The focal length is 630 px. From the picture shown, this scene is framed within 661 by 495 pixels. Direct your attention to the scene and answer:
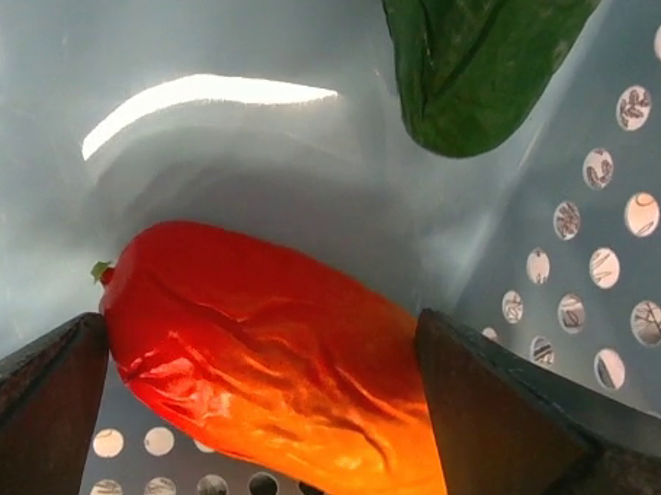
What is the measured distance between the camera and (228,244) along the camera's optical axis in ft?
0.477

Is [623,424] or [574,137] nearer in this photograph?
[623,424]

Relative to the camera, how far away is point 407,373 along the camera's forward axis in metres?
0.143

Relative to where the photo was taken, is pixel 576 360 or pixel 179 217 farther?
pixel 179 217

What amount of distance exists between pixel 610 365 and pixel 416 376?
4.0 centimetres

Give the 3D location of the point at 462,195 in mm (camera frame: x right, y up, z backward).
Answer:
(34, 14, -169)

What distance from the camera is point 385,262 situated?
0.183 m

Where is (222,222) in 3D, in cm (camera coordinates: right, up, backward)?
(-2.8, 0.6, -16.0)

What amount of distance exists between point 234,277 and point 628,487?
0.301 ft

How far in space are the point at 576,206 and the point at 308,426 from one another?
0.071 metres

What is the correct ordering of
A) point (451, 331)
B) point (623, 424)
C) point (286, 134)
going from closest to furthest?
point (623, 424) < point (451, 331) < point (286, 134)

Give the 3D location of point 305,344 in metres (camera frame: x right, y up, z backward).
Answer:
(-0.006, -0.021, -0.136)

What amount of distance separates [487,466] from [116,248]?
104 millimetres

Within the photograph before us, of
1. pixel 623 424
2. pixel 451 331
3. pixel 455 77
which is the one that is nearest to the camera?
pixel 623 424

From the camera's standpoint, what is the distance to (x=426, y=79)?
0.347 feet

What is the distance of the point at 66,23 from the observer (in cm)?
11.8

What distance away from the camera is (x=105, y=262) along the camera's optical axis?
0.159 meters

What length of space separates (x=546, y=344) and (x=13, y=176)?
12.4 centimetres

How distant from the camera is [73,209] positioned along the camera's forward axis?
0.485 feet

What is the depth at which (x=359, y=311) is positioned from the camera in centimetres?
14.7

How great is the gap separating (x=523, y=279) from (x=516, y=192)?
0.020 m

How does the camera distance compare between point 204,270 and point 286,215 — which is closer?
point 204,270

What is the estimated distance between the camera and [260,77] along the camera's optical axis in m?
0.135
